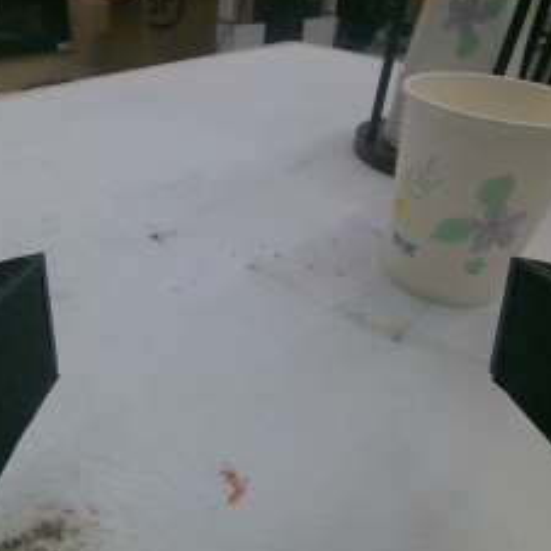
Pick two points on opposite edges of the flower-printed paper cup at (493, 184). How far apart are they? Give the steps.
Physical span ≈ 9.9 cm
Opposite edges: (479, 304), (507, 78)
Apparent span = √((507 - 479)² + (304 - 78)²) = 228 px
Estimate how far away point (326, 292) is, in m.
0.226
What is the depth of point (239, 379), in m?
0.181
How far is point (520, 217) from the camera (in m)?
0.195
